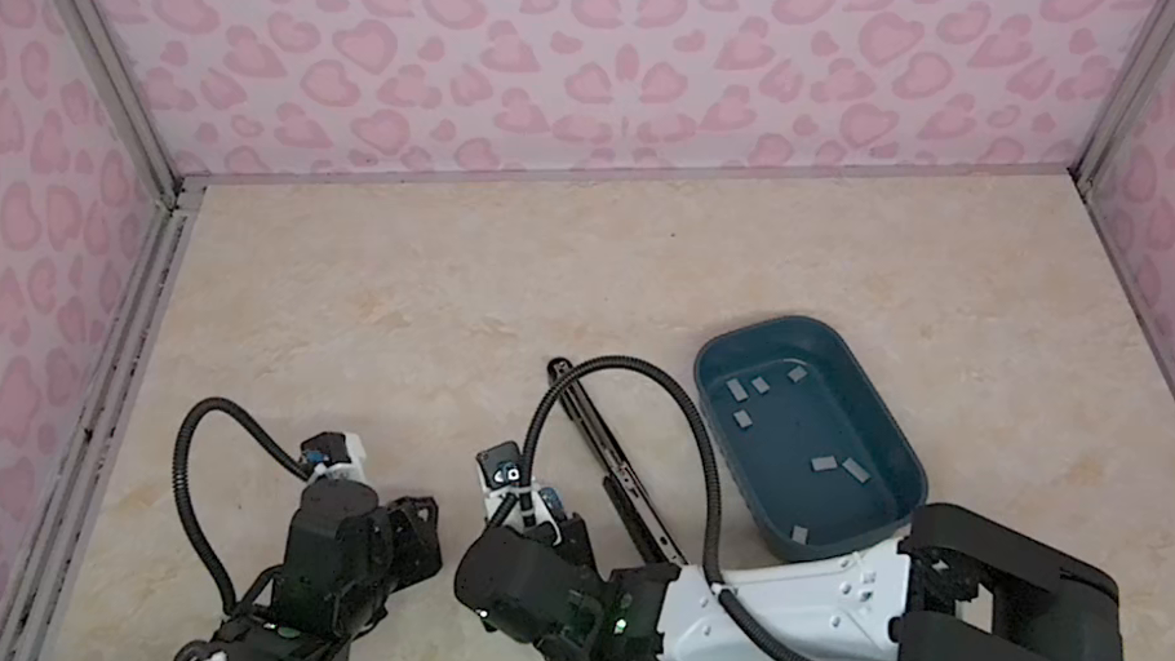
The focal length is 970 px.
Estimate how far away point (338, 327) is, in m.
1.093
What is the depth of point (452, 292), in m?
1.125
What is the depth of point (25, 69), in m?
0.987
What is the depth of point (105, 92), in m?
1.129
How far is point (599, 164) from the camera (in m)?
1.259
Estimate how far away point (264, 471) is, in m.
0.780
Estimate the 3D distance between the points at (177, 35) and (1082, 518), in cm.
109.1
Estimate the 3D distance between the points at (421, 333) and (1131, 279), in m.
0.859
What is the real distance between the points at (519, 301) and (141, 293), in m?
0.467
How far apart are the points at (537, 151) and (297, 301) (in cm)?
35.3
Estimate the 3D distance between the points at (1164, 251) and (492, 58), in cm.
81.5
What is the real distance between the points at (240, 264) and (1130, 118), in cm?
110.2
